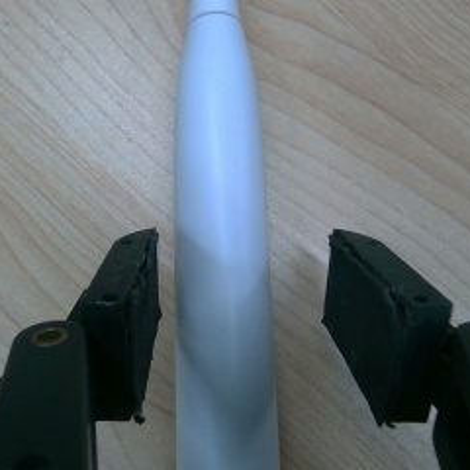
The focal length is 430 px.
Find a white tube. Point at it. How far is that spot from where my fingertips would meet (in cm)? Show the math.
Where the fingertips would meet: pixel (240, 267), depth ≈ 11.2 cm
White tube: pixel (226, 396), depth ≈ 8.7 cm
Forward = object depth - fingertip depth = 8.7 - 11.2 = -2.5 cm
Right of the fingertips ≈ -0.5 cm
Down from the fingertips ≈ 2.5 cm
Distance = sqrt(forward^2 + right^2 + down^2) = sqrt((-2.5)^2 + (-0.5)^2 + 2.5^2) = 3.6 cm
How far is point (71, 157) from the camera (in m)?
0.132
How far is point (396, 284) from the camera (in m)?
0.074
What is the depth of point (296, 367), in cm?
11.9
